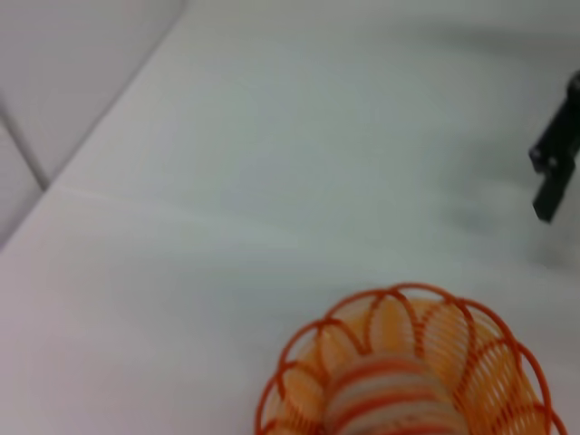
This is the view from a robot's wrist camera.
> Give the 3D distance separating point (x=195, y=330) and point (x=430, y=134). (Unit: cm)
24 centimetres
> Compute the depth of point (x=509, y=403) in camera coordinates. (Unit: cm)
27 centimetres
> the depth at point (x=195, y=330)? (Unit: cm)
34 centimetres
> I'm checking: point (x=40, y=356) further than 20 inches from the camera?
no
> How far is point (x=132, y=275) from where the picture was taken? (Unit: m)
0.37 metres
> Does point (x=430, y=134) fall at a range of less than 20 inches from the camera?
yes
